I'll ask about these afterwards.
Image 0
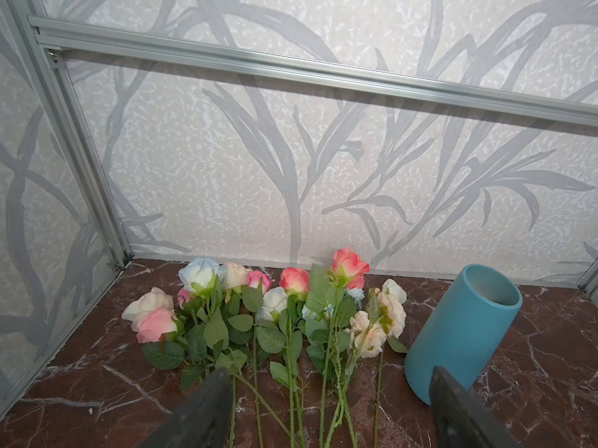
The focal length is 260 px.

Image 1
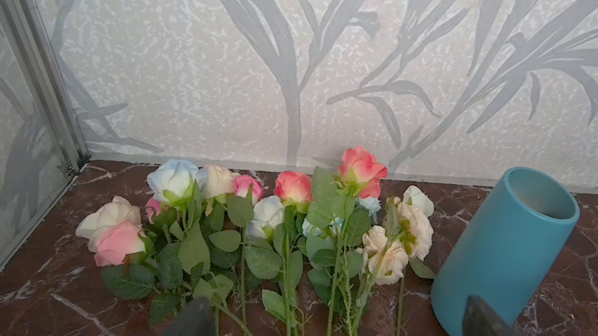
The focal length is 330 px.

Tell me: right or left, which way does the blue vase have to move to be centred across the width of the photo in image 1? left
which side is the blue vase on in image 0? right
